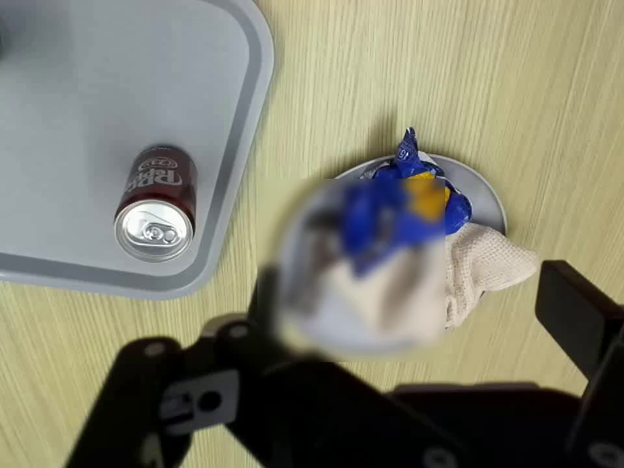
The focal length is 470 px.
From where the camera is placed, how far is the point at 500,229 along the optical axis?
1.721 ft

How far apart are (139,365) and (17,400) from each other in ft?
1.827

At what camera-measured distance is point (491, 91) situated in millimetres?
454

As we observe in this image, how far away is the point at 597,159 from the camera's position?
0.519 m

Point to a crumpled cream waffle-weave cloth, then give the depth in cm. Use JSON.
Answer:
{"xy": [490, 259], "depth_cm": 49.9}

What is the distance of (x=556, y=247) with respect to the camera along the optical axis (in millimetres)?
576

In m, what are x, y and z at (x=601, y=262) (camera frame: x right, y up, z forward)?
(0.373, -0.037, 0.605)

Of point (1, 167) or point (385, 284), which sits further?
point (385, 284)

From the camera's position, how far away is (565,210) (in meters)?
0.548

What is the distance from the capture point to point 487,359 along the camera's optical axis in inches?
26.09

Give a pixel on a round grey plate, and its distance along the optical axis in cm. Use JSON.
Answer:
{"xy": [481, 192], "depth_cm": 49.9}

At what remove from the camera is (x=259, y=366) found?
3.96 inches

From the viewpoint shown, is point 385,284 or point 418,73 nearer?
point 418,73

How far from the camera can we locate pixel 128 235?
347mm

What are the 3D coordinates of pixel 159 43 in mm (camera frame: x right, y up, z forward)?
(-121, 151, 378)

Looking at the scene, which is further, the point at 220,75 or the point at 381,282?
the point at 381,282

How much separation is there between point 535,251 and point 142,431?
0.576 metres

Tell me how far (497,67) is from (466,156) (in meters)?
0.091

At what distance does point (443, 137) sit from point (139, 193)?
0.963 ft
